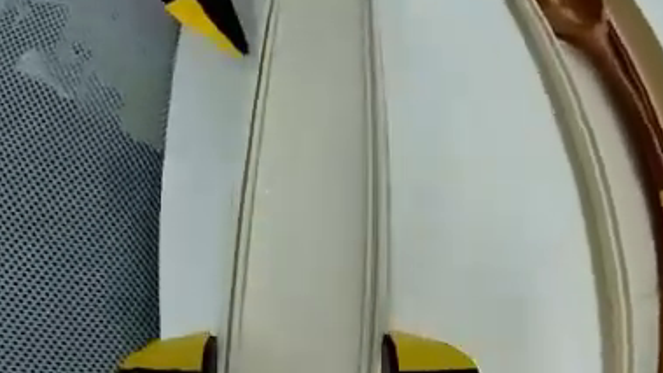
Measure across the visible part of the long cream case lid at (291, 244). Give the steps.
Actual size ~ 5.5 cm
Opposite edges: (236, 239), (387, 253)
Size in the image = sqrt((387 - 236)**2 + (253 - 239)**2) = 152 px
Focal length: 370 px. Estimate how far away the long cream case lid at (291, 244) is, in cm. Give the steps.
Distance = focal length * actual size / size in the image = 370 * 5.5 / 152 = 13.4 cm
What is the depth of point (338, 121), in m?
0.15
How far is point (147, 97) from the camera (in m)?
0.24
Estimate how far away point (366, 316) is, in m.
0.12
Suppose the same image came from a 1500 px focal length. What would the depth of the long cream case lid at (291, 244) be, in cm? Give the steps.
Distance = focal length * actual size / size in the image = 1500 * 5.5 / 152 = 54.3 cm
